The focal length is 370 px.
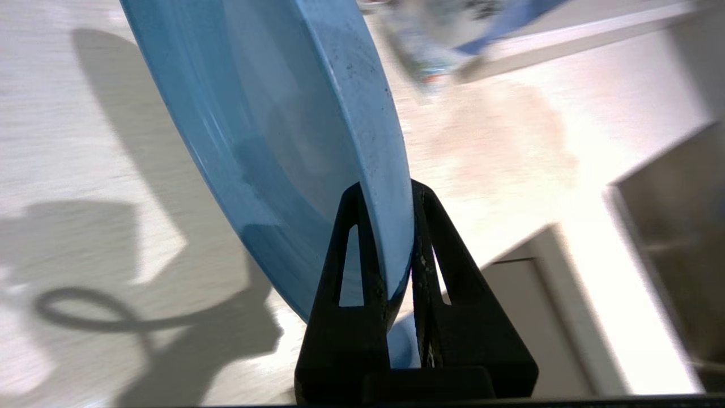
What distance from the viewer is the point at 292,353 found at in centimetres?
25.0

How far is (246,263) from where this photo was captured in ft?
0.836

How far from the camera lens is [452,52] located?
0.292m

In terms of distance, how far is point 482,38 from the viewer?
27.0 cm

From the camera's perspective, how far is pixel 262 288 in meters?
0.254

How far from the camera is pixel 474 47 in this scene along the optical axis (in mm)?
281

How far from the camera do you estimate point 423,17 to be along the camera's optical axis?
0.951 ft

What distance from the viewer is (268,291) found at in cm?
25.5

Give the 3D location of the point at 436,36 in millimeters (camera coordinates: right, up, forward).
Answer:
(58, 136, 289)

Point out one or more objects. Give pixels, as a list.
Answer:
- pale countertop [85, 114]
- light blue plate [272, 114]
